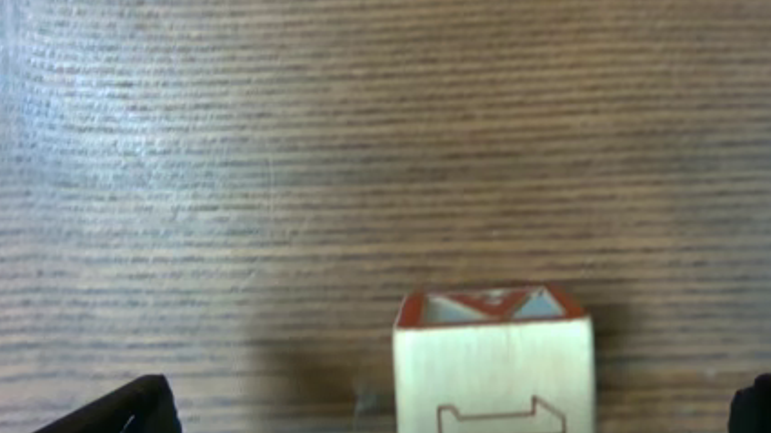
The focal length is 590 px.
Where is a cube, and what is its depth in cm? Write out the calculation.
Location: (493, 344)
Opposite edges: (397, 409), (593, 400)
Apparent size = sqrt((593 - 397)^2 + (409 - 400)^2) = 196 px
True size ≈ 2.9 cm
Depth = focal length * true size / apparent size = 590 * 2.9 / 196 = 8.7 cm
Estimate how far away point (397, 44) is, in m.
0.118
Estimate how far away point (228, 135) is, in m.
0.117
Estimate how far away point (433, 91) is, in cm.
11.8
